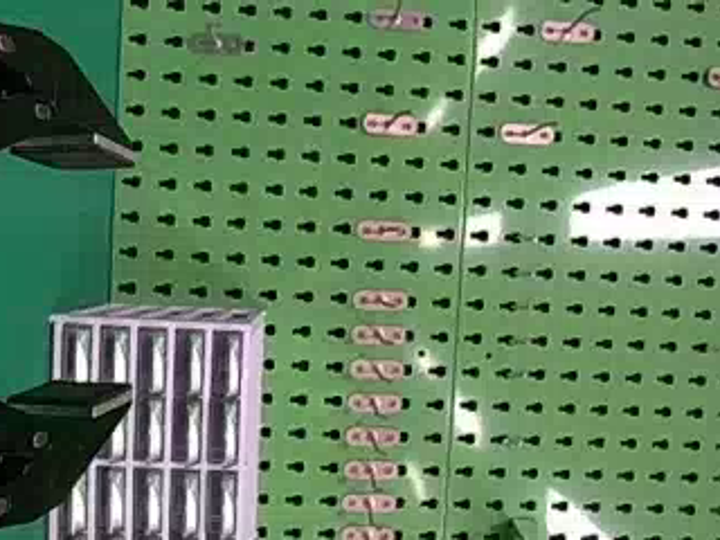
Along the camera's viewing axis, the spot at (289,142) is 684mm out.
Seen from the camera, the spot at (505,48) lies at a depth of 706mm.
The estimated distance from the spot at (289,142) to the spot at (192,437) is 407mm.
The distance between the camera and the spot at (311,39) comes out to 682mm.
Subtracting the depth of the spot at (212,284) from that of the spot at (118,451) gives -151mm.
